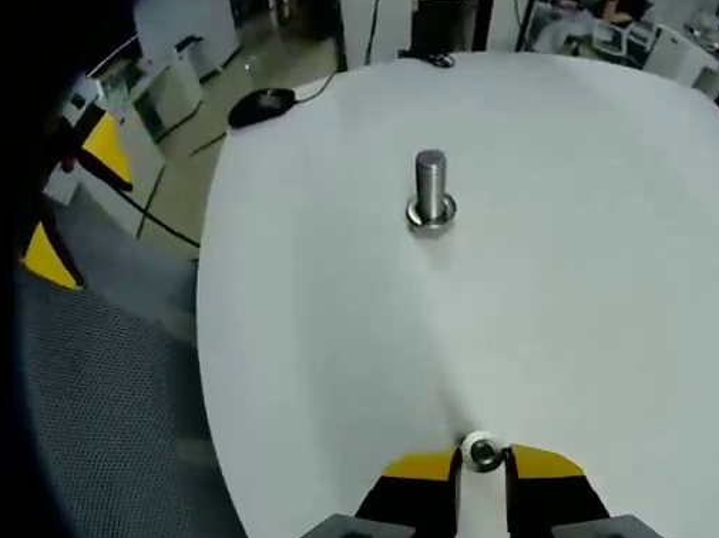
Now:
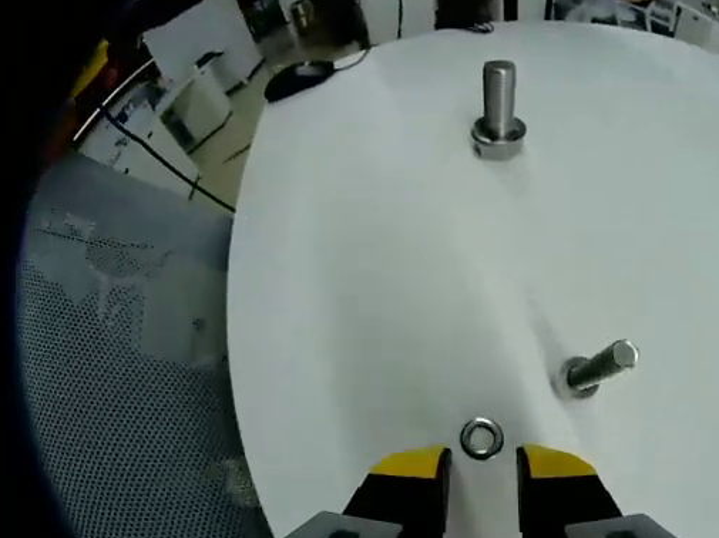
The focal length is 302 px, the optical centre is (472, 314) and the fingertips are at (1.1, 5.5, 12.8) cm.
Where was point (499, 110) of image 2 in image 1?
[430, 198]
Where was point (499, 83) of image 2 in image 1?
[429, 177]
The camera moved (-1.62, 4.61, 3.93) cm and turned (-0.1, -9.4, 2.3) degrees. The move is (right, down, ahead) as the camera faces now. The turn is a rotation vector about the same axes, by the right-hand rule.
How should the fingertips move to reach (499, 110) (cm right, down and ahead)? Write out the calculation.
In image 1: (430, 198)
Lens distortion: too large to triangulate
Estimated depth ≈ 15.3 cm
Right of the camera ≈ 1.6 cm
Down from the camera ≈ -12.5 cm
Offset = (right, down, depth) - fingertips = (1.6, -12.5, 15.3) - (1.1, 5.5, 12.8) = (0.5, -18.0, 2.5) cm
Between the fingers? no
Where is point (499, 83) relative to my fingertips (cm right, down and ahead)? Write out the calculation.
In image 1: (429, 177)
Lens distortion: too large to triangulate
Estimated depth ≈ 13.3 cm
Right of the camera ≈ 1.5 cm
Down from the camera ≈ -13.1 cm
Offset = (right, down, depth) - fingertips = (1.5, -13.1, 13.3) - (1.1, 5.5, 12.8) = (0.4, -18.6, 0.5) cm
Between the fingers? no
